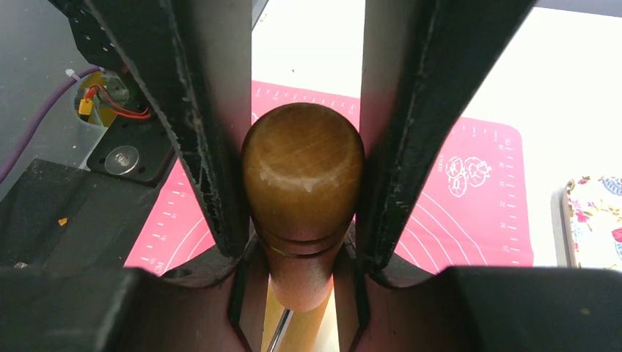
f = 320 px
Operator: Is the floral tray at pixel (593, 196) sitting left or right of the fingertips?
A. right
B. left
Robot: A.
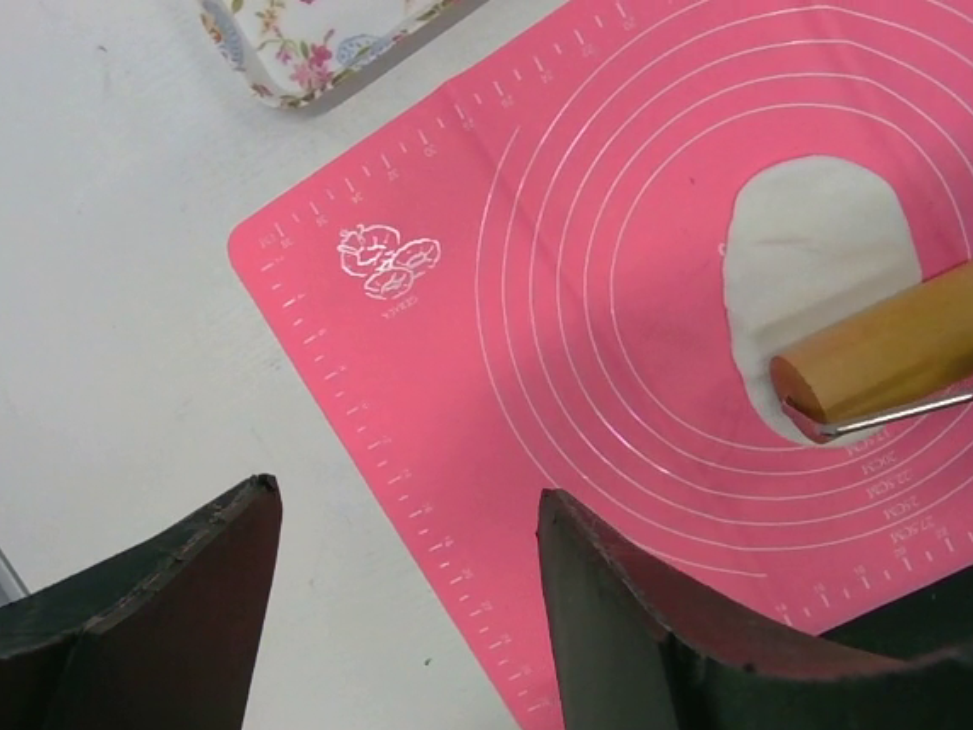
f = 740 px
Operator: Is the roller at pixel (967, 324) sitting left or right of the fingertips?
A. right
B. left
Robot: A.
